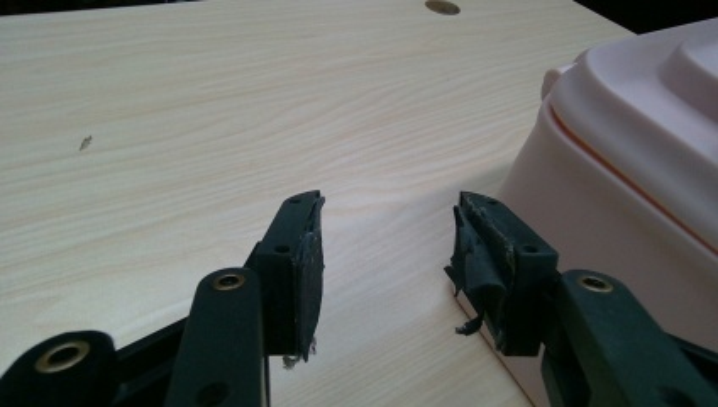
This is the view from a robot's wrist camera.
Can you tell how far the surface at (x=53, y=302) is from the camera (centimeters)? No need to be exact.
19
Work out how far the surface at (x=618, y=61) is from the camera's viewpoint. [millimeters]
121
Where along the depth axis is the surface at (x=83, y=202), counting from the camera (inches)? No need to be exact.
9
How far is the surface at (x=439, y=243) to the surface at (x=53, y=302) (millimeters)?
221
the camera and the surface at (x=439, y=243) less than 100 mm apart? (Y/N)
N
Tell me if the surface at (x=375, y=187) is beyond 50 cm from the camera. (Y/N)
N
